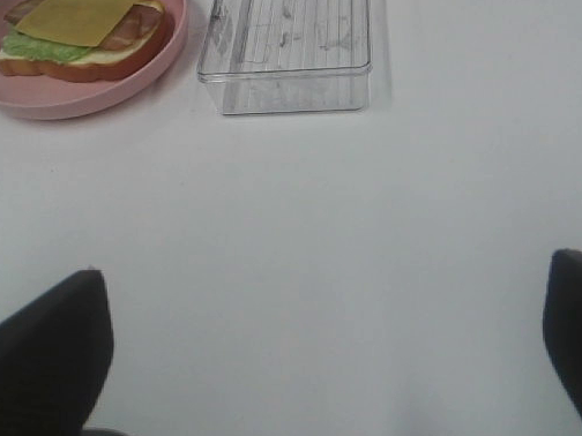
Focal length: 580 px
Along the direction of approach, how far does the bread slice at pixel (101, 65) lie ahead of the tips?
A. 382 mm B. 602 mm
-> A
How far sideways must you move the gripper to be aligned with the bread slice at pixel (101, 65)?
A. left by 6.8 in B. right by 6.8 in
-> A
